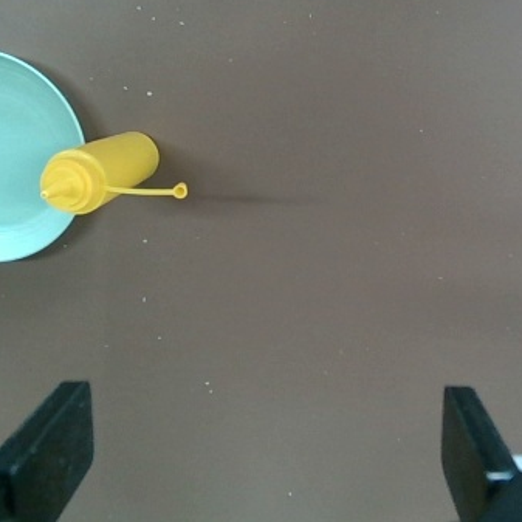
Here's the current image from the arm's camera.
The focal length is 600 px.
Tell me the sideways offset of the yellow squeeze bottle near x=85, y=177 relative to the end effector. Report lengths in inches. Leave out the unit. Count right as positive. -6
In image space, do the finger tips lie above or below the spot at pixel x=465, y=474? above
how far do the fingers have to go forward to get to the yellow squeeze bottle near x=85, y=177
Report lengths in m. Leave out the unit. 0.26
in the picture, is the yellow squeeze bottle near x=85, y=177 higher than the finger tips yes
